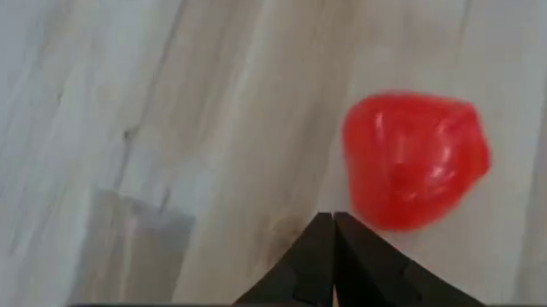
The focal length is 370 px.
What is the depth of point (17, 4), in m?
0.151
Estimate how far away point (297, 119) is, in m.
0.154
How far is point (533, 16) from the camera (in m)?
0.172
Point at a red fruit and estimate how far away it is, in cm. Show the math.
Pixel: (417, 153)
Endpoints: (348, 168), (488, 148)
Apparent span = √((488 − 348)² + (168 − 148)²) = 141 px
Actual span ≈ 5.2 cm
Depth = focal length × actual span ÷ apparent span = 370 × 5.2 ÷ 141 = 13.6 cm
